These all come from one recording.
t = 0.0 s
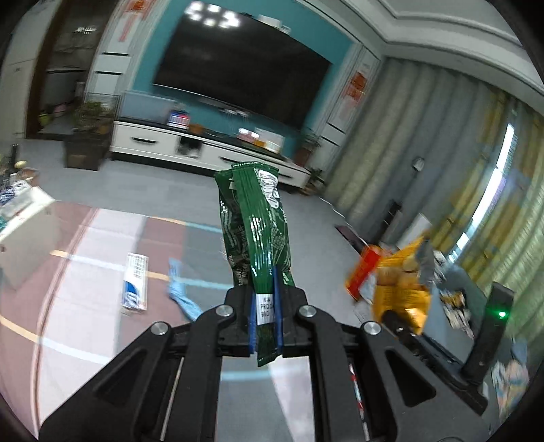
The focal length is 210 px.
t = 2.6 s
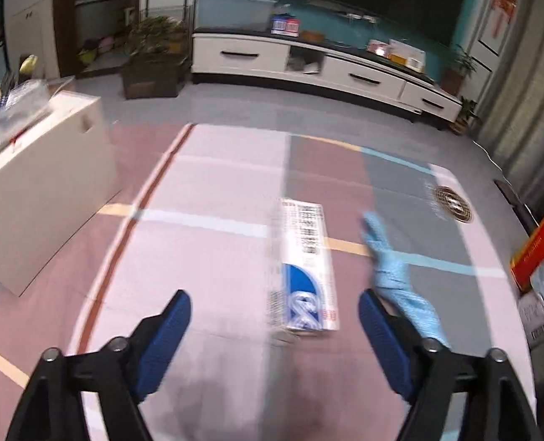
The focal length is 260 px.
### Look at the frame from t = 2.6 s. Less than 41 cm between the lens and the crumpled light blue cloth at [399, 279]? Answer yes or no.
yes

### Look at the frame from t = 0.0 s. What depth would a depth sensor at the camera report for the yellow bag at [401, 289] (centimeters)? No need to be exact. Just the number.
19

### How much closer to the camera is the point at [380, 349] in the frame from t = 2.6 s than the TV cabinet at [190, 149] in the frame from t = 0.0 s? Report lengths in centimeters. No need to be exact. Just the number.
170

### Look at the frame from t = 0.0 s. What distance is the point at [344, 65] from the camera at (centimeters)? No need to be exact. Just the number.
191

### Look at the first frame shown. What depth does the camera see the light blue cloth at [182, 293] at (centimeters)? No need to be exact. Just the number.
37

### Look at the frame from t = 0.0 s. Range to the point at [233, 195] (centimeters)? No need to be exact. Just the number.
13

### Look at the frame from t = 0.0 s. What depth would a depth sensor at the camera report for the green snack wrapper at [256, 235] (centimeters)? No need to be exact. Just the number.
11

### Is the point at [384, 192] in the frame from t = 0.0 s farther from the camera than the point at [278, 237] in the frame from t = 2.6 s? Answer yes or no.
yes

